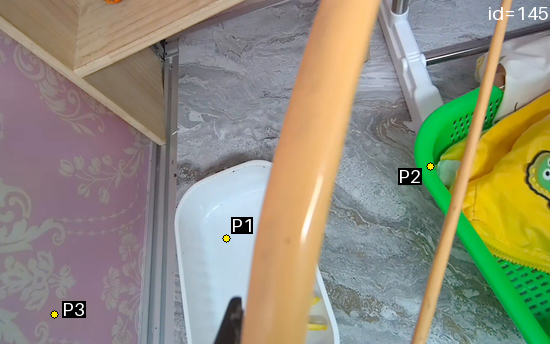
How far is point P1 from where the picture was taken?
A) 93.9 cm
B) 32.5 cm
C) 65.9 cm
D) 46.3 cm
D
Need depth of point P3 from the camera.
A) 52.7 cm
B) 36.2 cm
B
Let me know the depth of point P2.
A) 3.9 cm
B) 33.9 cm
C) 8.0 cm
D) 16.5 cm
B
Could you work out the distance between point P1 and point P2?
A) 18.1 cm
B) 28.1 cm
B
